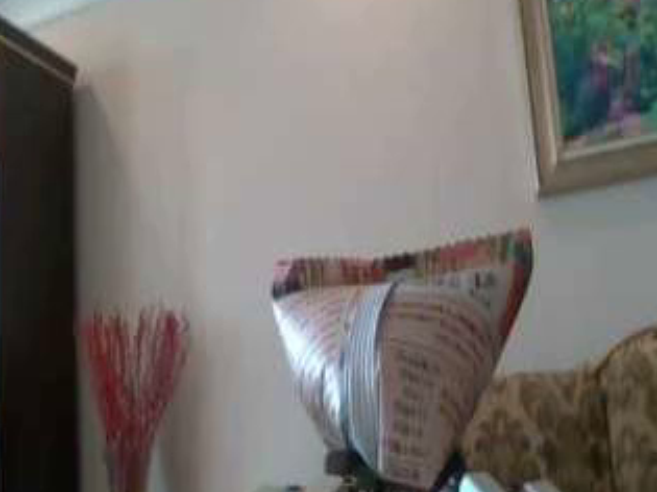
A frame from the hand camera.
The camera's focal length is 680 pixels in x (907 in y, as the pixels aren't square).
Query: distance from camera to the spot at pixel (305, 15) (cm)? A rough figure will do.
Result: 249 centimeters.
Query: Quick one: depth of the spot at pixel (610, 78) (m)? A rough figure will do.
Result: 2.07 meters.
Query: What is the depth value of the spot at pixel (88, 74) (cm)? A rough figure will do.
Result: 283 centimeters.
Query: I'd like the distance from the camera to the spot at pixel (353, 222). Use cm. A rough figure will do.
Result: 232 centimeters.
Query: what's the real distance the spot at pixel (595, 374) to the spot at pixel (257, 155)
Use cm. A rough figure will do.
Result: 130 centimeters.
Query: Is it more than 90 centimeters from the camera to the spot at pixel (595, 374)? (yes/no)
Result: Yes.
